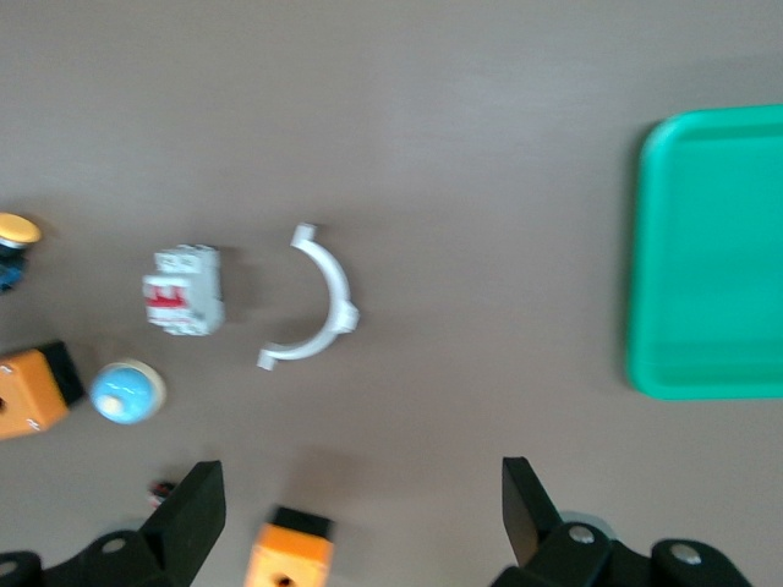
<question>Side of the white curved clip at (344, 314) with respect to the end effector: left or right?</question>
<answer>left</answer>
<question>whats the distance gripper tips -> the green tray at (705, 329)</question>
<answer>43.6 cm</answer>
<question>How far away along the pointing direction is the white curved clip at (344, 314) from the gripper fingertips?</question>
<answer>29.8 cm</answer>
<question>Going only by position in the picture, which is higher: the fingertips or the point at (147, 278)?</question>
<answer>the point at (147, 278)</answer>
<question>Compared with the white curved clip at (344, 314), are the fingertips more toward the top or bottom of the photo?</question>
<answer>bottom</answer>
